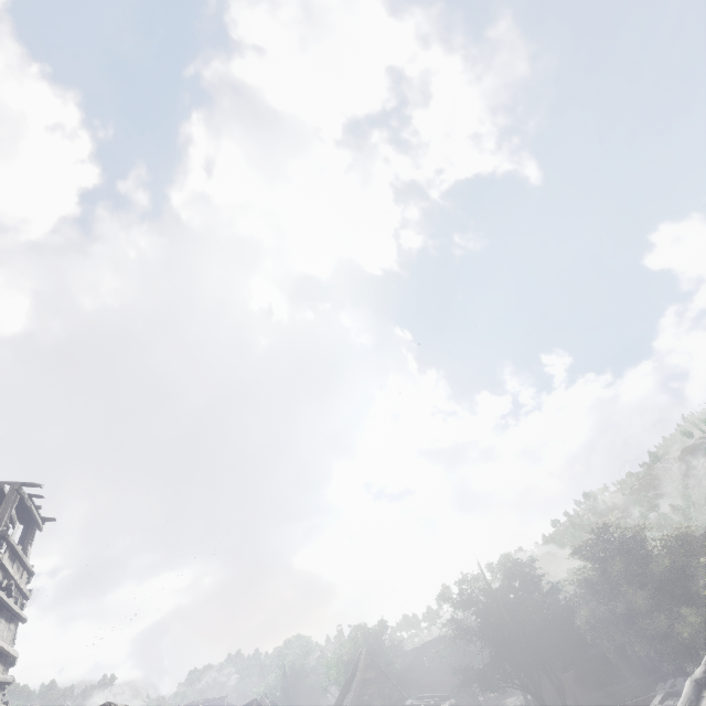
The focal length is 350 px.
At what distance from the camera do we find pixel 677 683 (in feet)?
56.4

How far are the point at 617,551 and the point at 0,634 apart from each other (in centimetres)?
3214

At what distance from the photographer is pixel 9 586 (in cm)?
1111

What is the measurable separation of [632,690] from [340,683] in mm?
23613

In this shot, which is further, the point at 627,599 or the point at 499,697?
the point at 499,697

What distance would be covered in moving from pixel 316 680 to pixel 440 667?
86.6 feet

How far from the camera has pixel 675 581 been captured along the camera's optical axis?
72.3 ft

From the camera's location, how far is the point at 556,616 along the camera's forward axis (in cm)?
2752

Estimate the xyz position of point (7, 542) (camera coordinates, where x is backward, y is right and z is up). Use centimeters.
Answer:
(-1116, -1094, -598)

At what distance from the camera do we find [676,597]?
73.6 ft

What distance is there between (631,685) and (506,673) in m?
10.0

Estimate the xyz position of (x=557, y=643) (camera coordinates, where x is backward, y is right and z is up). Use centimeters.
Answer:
(-2652, 1537, -2183)

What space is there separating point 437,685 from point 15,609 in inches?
1589

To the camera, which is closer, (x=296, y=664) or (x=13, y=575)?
(x=13, y=575)

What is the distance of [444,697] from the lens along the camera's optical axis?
2564 centimetres

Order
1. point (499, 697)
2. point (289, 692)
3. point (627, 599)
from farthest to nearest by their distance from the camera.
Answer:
point (499, 697) > point (289, 692) > point (627, 599)

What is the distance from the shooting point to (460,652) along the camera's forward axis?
71.1 m

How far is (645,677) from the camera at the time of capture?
26766mm

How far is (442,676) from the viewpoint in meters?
36.2

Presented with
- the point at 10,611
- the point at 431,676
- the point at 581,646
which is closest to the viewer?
the point at 10,611

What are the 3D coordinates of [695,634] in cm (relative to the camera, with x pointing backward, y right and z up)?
(-1795, 1742, -1433)

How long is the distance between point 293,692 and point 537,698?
42.8 metres
